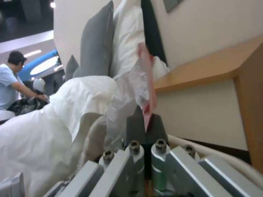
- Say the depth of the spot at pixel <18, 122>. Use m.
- 0.45 m.
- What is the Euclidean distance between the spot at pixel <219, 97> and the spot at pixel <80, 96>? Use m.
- 0.42 m.
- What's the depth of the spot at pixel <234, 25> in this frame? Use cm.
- 54 cm.
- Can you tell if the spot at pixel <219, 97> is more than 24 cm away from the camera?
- Yes.
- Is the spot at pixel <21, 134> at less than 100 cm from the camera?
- Yes.
